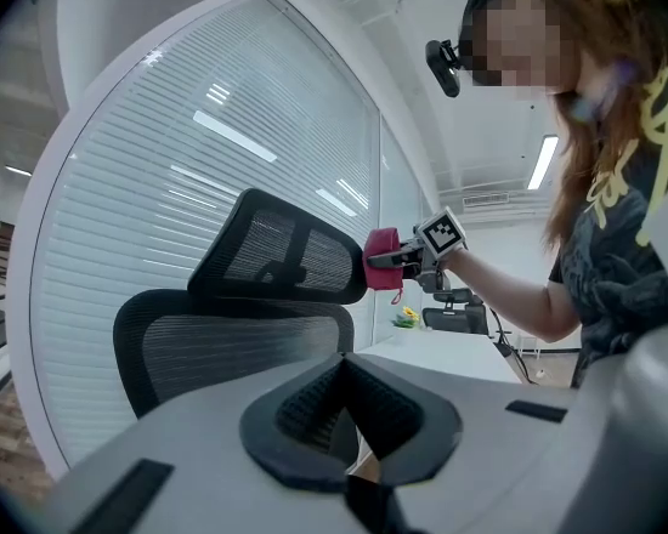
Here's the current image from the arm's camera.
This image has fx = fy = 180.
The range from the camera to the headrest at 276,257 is 295mm.
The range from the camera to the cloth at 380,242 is 369mm.
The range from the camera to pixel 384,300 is 983mm.
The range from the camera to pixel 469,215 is 3161mm.
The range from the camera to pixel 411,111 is 1871mm.
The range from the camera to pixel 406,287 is 1372mm.
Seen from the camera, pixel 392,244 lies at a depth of 360mm.
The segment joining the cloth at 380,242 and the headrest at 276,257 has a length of 209mm.
